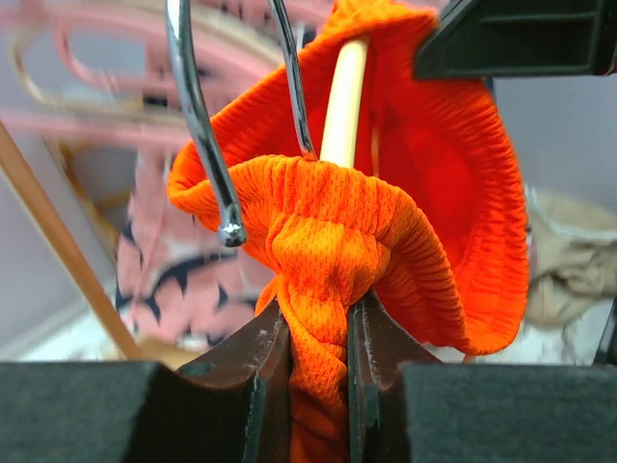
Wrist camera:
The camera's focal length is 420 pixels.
The surface at column 39, row 434 has a depth from the camera of 3 centimeters.
The surface at column 128, row 322 has a depth from the camera of 63 centimeters.
The surface at column 576, row 70 has a depth from the camera of 18 centimeters.
The surface at column 155, row 31 has a depth from the camera of 30 centimeters.
The surface at column 82, row 49 has a depth from the camera of 54 centimeters.
